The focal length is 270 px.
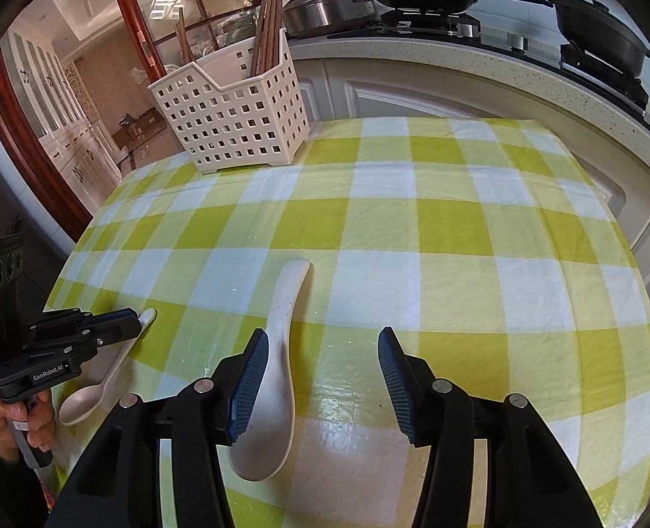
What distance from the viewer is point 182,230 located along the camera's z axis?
9.95 inches

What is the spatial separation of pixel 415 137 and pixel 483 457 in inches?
11.86

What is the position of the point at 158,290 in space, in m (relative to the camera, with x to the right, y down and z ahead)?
(-0.153, 0.023, 0.208)

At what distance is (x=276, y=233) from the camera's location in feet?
0.705

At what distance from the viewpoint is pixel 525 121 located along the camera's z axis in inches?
10.45

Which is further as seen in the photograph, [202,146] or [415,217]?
[202,146]

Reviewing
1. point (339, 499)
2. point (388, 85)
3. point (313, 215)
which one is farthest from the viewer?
point (388, 85)

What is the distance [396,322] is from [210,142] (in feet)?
0.905

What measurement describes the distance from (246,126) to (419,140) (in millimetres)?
188

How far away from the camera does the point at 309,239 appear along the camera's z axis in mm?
204

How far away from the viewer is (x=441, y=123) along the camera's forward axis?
0.281 metres

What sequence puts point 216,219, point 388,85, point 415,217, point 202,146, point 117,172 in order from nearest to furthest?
point 415,217 < point 216,219 < point 202,146 < point 388,85 < point 117,172

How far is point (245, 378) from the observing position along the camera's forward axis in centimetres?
8.4

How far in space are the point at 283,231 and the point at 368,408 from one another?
0.148m

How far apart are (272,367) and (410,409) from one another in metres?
0.084

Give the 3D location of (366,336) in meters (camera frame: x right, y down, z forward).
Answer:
(0.024, 0.042, 0.149)

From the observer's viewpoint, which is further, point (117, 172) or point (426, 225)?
point (117, 172)

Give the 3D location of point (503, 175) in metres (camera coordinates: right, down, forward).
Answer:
(0.174, -0.087, 0.206)

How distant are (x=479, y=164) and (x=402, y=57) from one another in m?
0.281

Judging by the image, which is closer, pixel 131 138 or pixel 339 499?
pixel 339 499

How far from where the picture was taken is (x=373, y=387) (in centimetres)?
13.0

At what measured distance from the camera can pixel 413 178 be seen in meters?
0.224

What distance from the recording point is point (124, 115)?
3539mm
